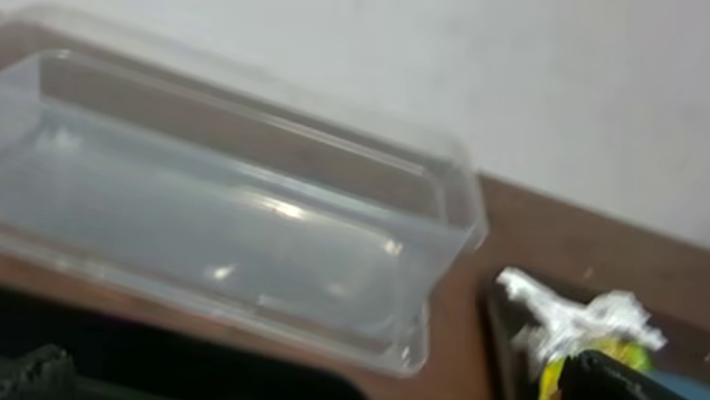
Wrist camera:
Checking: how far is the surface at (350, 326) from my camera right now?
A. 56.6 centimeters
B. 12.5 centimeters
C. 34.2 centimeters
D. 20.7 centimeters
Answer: C
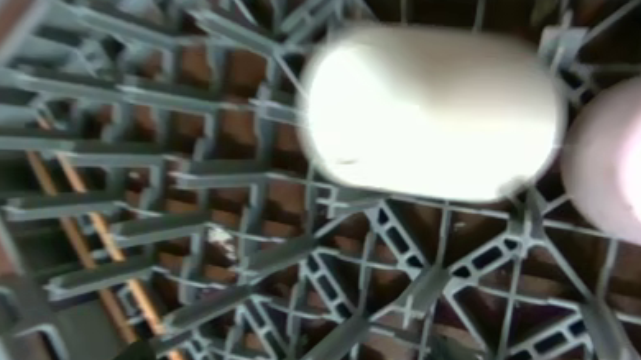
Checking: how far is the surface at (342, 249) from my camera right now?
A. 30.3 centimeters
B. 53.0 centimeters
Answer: A
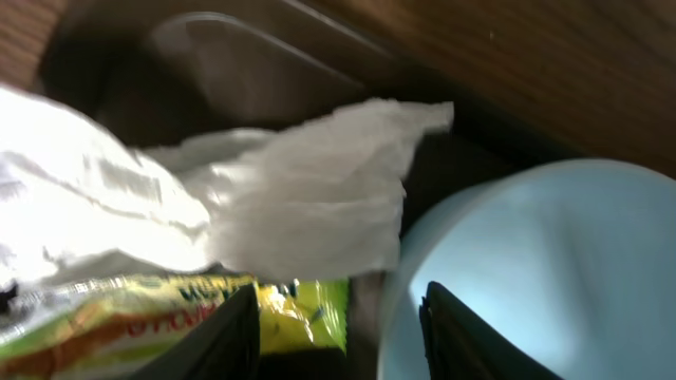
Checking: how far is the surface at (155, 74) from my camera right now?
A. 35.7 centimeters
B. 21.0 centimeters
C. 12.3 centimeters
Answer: C
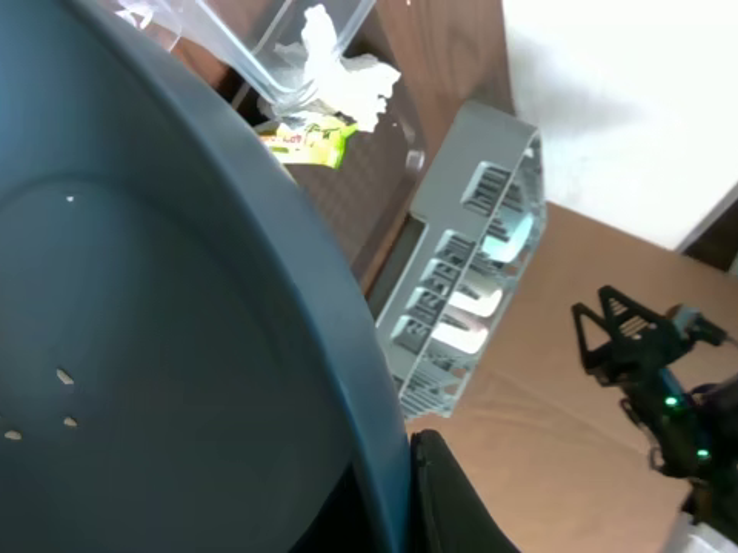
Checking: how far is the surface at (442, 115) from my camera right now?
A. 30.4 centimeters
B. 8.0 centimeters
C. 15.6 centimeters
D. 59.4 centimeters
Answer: D
